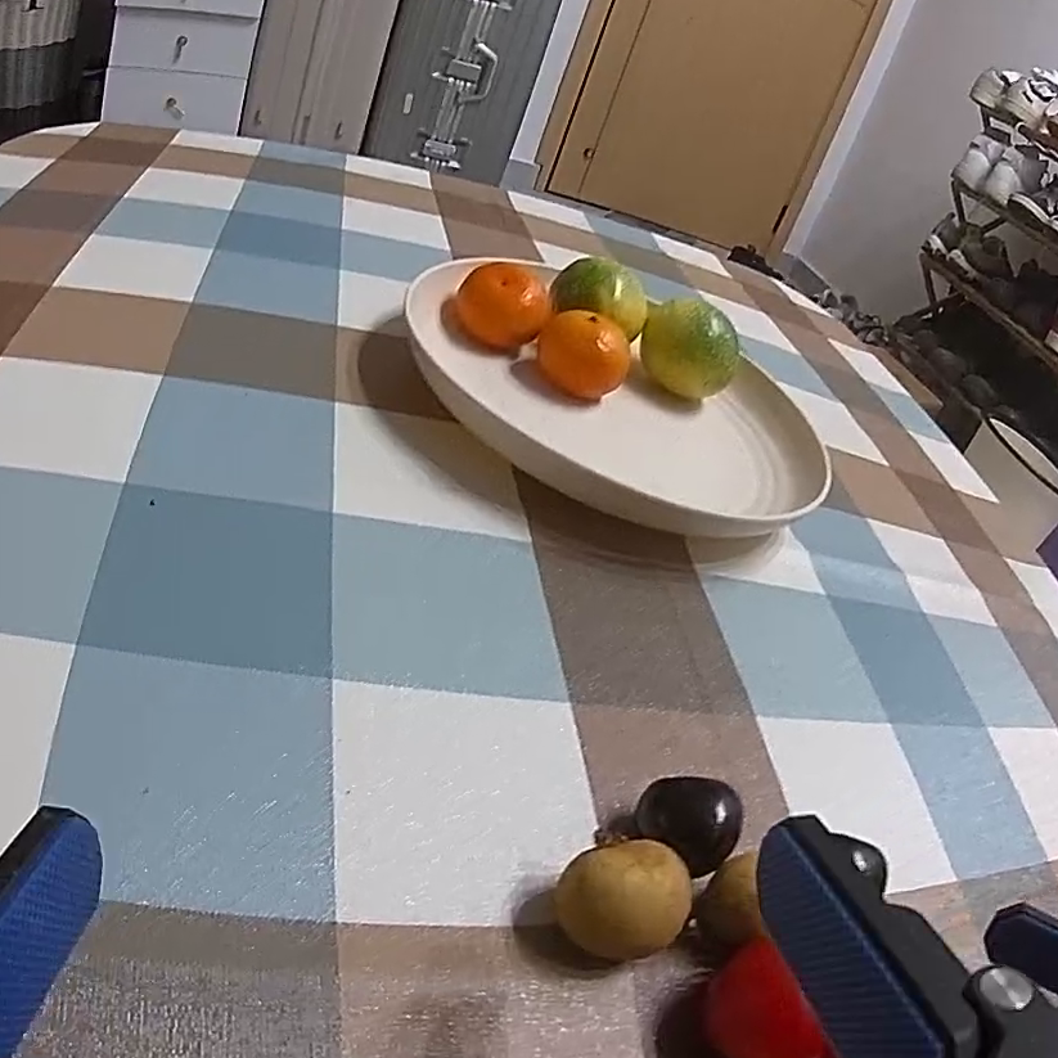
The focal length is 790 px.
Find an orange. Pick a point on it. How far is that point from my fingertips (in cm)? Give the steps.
Where the fingertips would meet: pixel (426, 793), depth ~ 13.1 cm
Orange: pixel (503, 300), depth ~ 33.4 cm
Forward = object depth - fingertip depth = 33.4 - 13.1 = 20.3 cm
Right of the fingertips ~ 3.3 cm
Down from the fingertips ~ -16.1 cm
Total distance = sqrt(forward**2 + right**2 + down**2) = sqrt(20.3**2 + 3.3**2 + (-16.1)**2) = 26.1 cm
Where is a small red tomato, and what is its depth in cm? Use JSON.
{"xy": [760, 1020], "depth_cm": 13.8}
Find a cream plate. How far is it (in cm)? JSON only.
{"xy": [739, 463], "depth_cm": 34.4}
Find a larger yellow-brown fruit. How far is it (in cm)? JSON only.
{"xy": [625, 897], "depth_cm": 15.2}
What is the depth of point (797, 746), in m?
0.230
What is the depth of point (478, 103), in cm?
163.0
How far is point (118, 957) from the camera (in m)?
0.138
